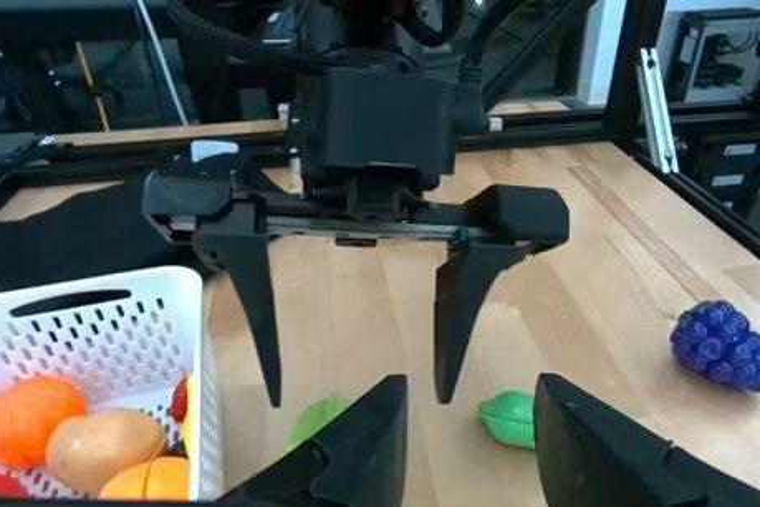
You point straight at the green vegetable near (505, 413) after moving 0.038m to the right and 0.107m down.
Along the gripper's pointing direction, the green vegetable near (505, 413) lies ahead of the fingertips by 0.168m.
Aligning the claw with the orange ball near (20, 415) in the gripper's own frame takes 0.223m to the left and 0.097m down.
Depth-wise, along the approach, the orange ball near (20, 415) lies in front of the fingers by 0.148m.
